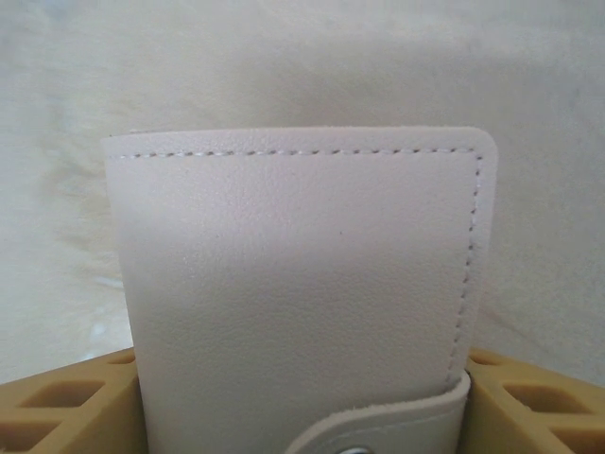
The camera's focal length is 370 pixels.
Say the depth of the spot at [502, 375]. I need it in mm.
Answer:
Close to 72 millimeters.
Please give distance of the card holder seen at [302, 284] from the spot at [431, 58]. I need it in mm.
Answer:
Close to 84 millimeters.
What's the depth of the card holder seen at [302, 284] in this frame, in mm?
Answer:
It's about 57 millimeters away.
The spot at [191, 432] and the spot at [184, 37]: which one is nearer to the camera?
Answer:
The spot at [191, 432] is closer.
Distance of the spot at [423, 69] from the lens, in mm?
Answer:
Its depth is about 107 millimeters.
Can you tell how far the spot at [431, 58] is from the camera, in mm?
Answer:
The spot at [431, 58] sits about 106 millimeters away.
